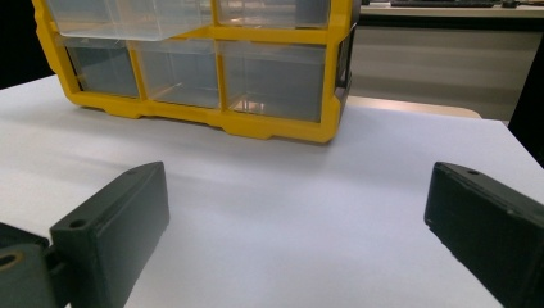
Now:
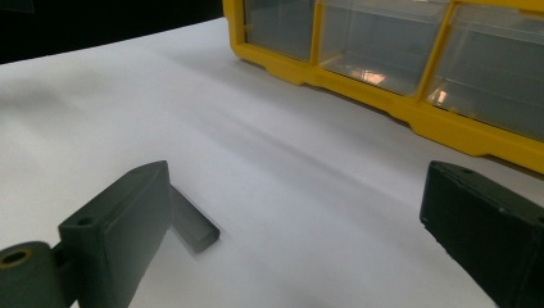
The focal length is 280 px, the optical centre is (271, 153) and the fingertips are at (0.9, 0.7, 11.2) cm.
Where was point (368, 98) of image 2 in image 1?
[190, 115]
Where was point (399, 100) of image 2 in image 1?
[211, 112]
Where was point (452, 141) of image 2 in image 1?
[252, 133]
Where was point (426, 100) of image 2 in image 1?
[228, 108]
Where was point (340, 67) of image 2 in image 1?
[166, 97]
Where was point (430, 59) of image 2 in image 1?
[219, 79]
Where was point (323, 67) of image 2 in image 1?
[154, 99]
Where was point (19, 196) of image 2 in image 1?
out of view
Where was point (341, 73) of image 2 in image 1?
[168, 101]
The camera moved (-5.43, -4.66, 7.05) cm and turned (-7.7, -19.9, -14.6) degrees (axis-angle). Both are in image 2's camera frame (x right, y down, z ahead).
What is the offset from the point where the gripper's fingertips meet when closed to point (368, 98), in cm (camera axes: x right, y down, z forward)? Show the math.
Match in image 1: (190, 115)
Lens distortion: small
Without the rotation = (190, 115) rotated by (7.7, 19.9, 14.6) degrees = (305, 71)
Disparity in x = 305 − 368 = -63 px
Pixels from centre = 305 − 271 = 34 px
Depth = (focal length × move right − pixels from centre × move ahead) ÷ disparity = (280 × (-5.43) − 34 × 7.05) ÷ (-63) = (-1520.4 − 239.7) ÷ (-63) = -1760.1 ÷ (-63) = 27.9 cm
Right of the camera = (x − centre x) × depth ÷ focal length = (368 − 271) × 27.9 ÷ 280 = 9.7 cm
Down from the camera = (y − centre y) × depth ÷ focal length = (98 − 153) × 27.9 ÷ 280 = -5.5 cm
From the fingertips = (right, down, depth) − fingertips = (9.7, -5.5, 27.9) − (0.9, 0.7, 11.2) = (8.8, -6.2, 16.7) cm
Between the fingers? no
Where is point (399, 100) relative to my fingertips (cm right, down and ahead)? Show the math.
Match in image 1: (211, 112)
Lens distortion: small
Without the rotation = (211, 112) rotated by (7.7, 19.9, 14.6) degrees = (326, 71)
Disparity in x = 326 − 399 = -73 px
Pixels from centre = 326 − 271 = 55 px
Depth = (focal length × move right − pixels from centre × move ahead) ÷ disparity = (280 × (-5.43) − 55 × 7.05) ÷ (-73) = (-1520.4 − 387.75) ÷ (-73) = -1908.15 ÷ (-73) = 26.1 cm
Right of the camera = (x − centre x) × depth ÷ focal length = (399 − 271) × 26.1 ÷ 280 = 11.9 cm
Down from the camera = (y − centre y) × depth ÷ focal length = (100 − 153) × 26.1 ÷ 280 = -4.9 cm
From the fingertips = (right, down, depth) − fingertips = (11.9, -4.9, 26.1) − (0.9, 0.7, 11.2) = (11.0, -5.6, 14.9) cm
Between the fingers? no
